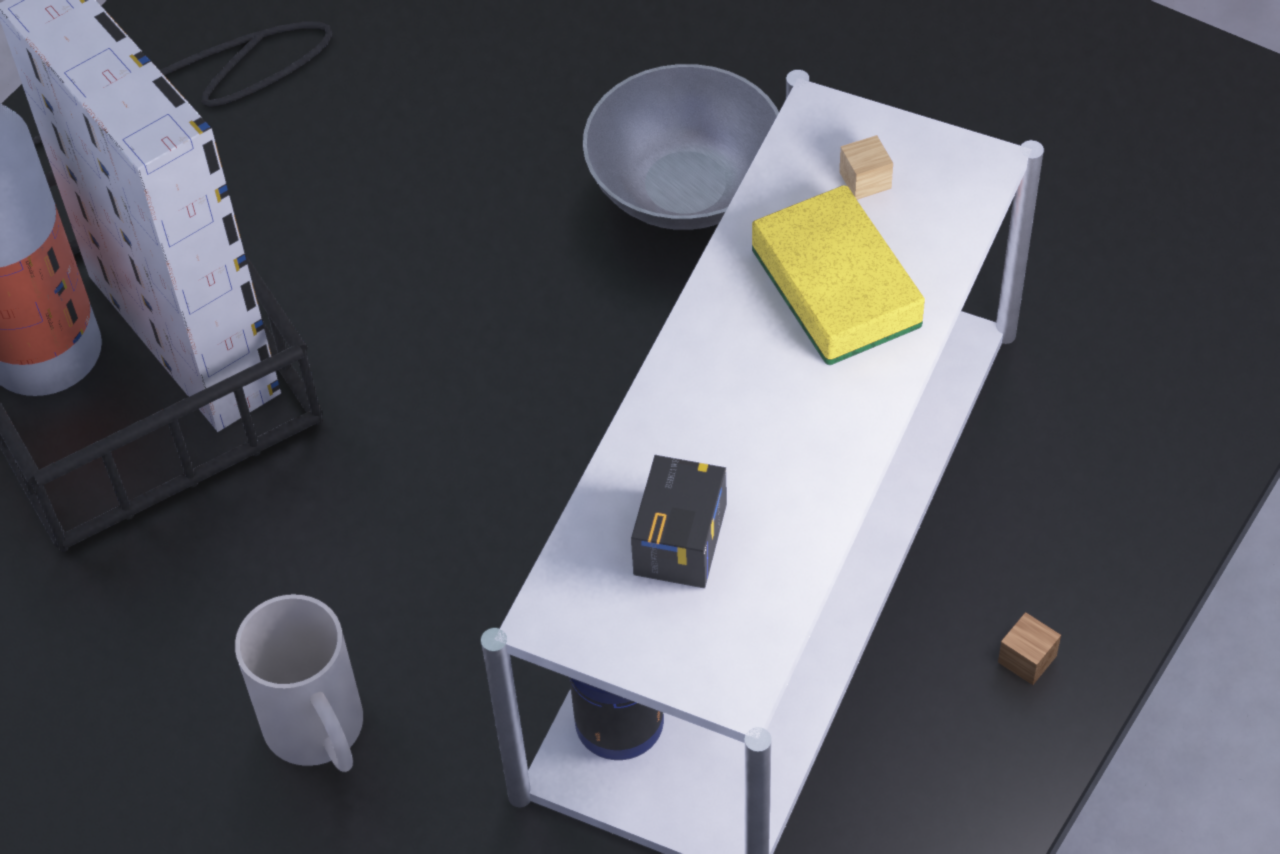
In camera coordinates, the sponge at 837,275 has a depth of 1.63 m.
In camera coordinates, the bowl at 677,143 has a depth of 2.02 m.
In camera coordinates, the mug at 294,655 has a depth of 1.73 m.
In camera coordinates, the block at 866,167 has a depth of 1.69 m.
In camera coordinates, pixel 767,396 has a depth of 1.62 m.
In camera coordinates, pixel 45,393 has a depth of 1.90 m.
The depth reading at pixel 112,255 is 1.85 m.
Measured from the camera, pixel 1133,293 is 1.92 m away.
